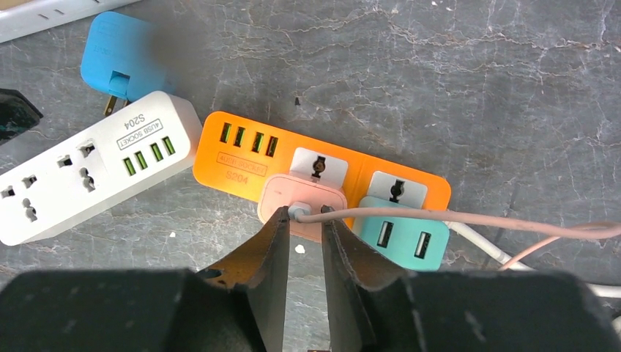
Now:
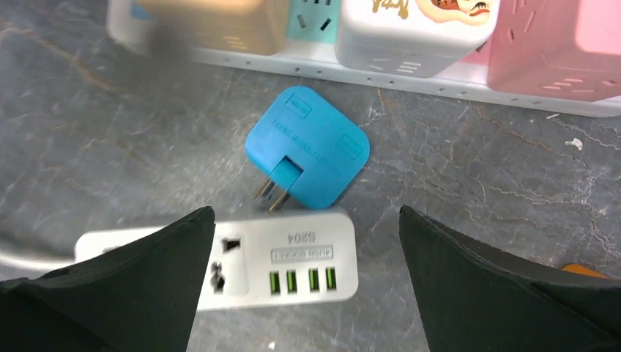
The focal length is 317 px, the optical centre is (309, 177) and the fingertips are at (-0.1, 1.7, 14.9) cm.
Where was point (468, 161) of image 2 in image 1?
[266, 18]
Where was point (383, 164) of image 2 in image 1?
[201, 51]
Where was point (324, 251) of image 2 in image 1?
[154, 126]
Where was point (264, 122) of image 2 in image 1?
[88, 52]
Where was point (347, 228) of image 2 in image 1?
[164, 99]
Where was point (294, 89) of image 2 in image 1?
[100, 16]
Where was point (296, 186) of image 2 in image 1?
[129, 91]
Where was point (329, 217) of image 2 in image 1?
[148, 97]
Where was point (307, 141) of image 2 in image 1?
[123, 52]
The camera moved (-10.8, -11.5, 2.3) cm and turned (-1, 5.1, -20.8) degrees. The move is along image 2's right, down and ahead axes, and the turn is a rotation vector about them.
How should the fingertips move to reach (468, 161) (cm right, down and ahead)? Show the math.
In image 1: (266, 18)
Lens distortion: small
Corrected for the turn = (266, 18) rotated by (1, -5.1, 20.8) degrees = (299, 0)
Disparity in x = 299 - 468 = -169 px
Pixels from centre = 299 - 309 = -10 px
Depth = (focal length × move right - pixels from centre × move ahead) / disparity = (317 × (-10.8) - (-10) × 2.3) / (-169) = (-3423.6 - (-23)) / (-169) = -3400.6 / (-169) = 20.1 cm
Right of the camera = (x - centre x) × depth / focal length = (468 - 309) × 20.1 / 317 = 10.1 cm
Down from the camera = (y - centre y) × depth / focal length = (161 - 177) × 20.1 / 317 = -1.0 cm
Offset = (right, down, depth) - fingertips = (10.1, -1.0, 20.1) - (-0.1, 1.7, 14.9) = (10.2, -2.7, 5.2) cm
Between the fingers? no
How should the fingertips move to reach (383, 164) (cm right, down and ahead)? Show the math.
In image 1: (201, 51)
Lens distortion: small
Corrected for the turn = (201, 51) rotated by (1, -5.1, 20.8) degrees = (224, 4)
Disparity in y = 4 - 164 = -160 px
Pixels from centre = 4 - 177 = -173 px
Depth = (focal length × move down - pixels from centre × move ahead) / disparity = (317 × (-11.5) - (-173) × 2.3) / (-160) = (-3645.5 - (-397.9)) / (-160) = -3247.6 / (-160) = 20.3 cm
Right of the camera = (x - centre x) × depth / focal length = (383 - 309) × 20.3 / 317 = 4.7 cm
Down from the camera = (y - centre y) × depth / focal length = (164 - 177) × 20.3 / 317 = -0.8 cm
Offset = (right, down, depth) - fingertips = (4.7, -0.8, 20.3) - (-0.1, 1.7, 14.9) = (4.8, -2.5, 5.4) cm
Between the fingers? no
